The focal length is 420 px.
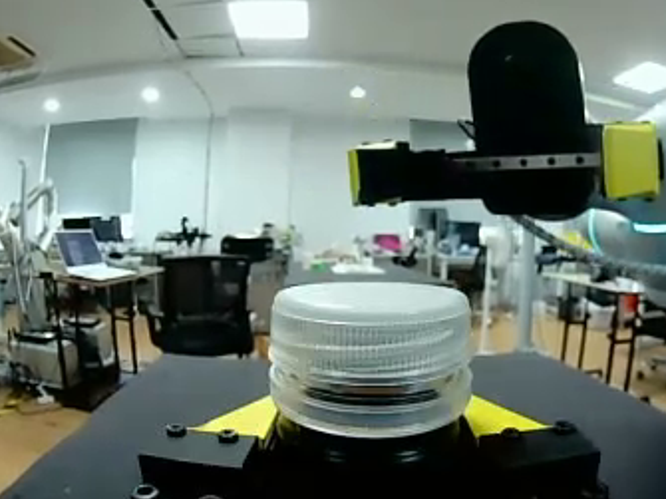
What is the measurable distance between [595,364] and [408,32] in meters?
2.85

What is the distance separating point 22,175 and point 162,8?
1352 mm

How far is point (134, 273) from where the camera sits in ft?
6.21

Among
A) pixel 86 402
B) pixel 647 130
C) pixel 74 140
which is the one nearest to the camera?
pixel 647 130

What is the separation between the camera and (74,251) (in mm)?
1895

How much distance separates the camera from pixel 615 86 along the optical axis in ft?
10.20

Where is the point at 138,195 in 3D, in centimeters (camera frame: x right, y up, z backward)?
(-197.3, 51.9, -391.9)

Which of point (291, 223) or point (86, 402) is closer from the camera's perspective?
point (86, 402)

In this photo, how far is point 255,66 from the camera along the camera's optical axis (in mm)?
3008

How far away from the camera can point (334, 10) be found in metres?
2.36

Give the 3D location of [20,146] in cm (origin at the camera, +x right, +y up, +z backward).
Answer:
(-356.7, 110.5, -371.7)

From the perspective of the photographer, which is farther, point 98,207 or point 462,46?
point 98,207

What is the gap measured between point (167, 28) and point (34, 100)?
1832 mm

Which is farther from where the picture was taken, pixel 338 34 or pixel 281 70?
pixel 281 70

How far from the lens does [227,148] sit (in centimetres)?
392.6

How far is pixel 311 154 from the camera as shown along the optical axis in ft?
13.23

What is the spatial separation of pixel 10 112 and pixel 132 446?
4556 mm

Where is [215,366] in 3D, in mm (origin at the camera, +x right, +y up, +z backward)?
(-188, -188, -638)

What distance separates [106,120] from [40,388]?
3.09 metres

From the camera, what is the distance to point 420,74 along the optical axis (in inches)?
123.30

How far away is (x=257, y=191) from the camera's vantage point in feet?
12.89

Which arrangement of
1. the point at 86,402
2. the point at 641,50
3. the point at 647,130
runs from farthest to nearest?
the point at 641,50
the point at 86,402
the point at 647,130

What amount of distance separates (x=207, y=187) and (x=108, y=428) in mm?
3798
